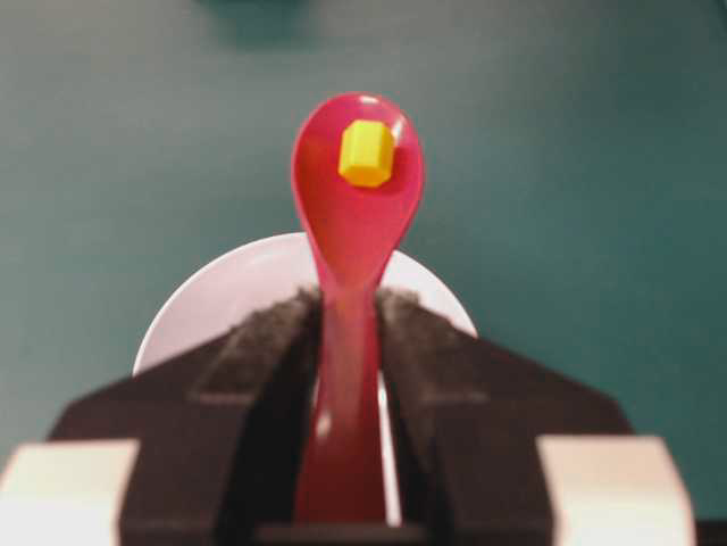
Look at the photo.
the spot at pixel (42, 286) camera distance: 16 in
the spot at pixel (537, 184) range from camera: 18 in
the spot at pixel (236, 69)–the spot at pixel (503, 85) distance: 7 in
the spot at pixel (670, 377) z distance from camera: 15 in
